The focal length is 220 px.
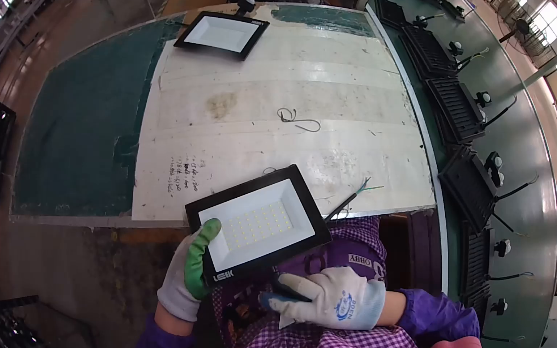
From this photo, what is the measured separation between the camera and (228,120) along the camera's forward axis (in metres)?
0.385

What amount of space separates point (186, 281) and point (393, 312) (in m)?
0.284

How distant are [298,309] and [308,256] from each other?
0.763ft

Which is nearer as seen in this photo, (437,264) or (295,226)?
(295,226)

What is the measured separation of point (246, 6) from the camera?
17.03 inches

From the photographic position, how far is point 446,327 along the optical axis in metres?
0.201

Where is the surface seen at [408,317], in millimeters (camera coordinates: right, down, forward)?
(179, 192, 219)

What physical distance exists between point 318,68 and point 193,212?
0.370 metres

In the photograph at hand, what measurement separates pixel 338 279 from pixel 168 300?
0.219 m

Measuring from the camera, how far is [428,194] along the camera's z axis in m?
0.367

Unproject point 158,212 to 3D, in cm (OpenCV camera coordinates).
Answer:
(-19.8, 6.0, 32.7)

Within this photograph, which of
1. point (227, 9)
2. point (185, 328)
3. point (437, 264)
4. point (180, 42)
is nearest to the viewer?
point (185, 328)

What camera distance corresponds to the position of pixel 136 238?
3.248 feet

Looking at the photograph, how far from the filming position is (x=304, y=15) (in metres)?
0.487

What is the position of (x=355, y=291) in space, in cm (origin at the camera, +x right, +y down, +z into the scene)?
(9.2, 13.8, 22.7)

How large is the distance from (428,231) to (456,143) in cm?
22.6

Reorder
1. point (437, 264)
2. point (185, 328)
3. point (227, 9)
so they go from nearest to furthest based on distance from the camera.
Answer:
1. point (185, 328)
2. point (437, 264)
3. point (227, 9)

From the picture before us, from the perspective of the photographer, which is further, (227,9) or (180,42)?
(227,9)

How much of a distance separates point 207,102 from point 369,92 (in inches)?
12.92

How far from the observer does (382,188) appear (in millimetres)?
363

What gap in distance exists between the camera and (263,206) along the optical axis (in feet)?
1.086

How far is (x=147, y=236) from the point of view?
0.996 metres

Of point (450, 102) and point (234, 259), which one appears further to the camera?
point (450, 102)
